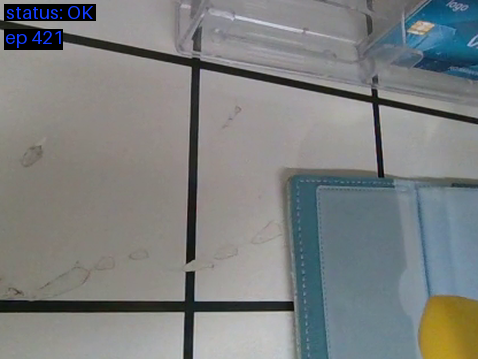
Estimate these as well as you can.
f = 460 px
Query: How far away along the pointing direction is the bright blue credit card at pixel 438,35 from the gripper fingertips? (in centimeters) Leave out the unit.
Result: 15.0
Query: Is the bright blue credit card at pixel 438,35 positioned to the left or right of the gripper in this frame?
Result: right
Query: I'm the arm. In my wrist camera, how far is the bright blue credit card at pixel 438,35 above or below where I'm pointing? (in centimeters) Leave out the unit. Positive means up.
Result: 2.6
